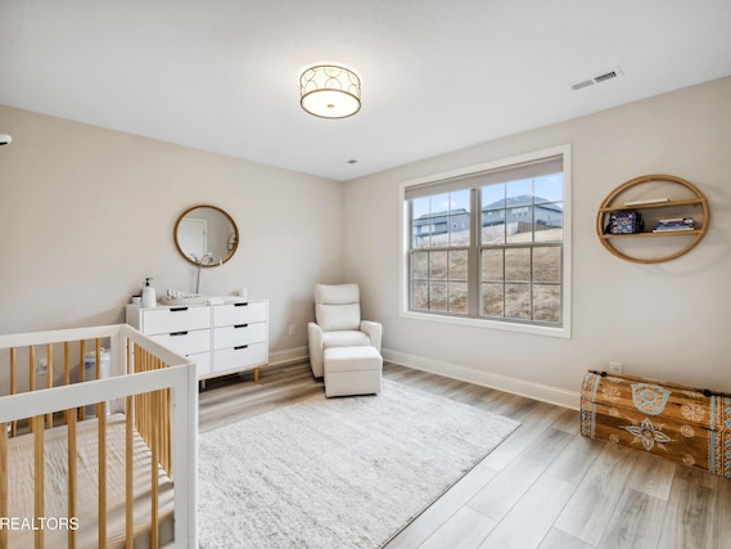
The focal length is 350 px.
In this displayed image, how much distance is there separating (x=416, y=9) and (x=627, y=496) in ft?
8.80

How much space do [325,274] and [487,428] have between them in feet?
9.57

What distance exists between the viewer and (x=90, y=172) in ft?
10.2

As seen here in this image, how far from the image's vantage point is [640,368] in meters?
2.58

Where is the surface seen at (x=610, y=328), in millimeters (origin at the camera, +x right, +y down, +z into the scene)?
(1925, 423, 2718)

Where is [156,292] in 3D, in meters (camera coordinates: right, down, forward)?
(-2.02, 0.17, 3.47)

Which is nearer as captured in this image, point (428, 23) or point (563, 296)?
point (428, 23)

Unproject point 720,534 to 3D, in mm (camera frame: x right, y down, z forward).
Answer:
(1594, 1165, 1547)

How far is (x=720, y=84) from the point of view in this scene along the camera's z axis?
225 cm

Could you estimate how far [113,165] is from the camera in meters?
3.21

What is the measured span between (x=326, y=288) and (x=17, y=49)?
10.0 ft

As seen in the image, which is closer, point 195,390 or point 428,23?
point 195,390

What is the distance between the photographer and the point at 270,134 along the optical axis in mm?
3275

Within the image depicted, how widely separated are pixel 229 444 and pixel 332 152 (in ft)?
9.31

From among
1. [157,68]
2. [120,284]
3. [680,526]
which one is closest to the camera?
[680,526]

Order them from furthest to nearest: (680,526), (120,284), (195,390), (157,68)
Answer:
(120,284)
(157,68)
(680,526)
(195,390)

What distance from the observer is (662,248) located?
2.47 m

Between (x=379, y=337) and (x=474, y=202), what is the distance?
1.75 metres

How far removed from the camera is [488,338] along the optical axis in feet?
11.3

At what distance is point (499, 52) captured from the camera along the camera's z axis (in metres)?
2.00

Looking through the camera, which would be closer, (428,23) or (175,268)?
(428,23)

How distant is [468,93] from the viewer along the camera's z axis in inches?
97.4

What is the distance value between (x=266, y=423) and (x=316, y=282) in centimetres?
229
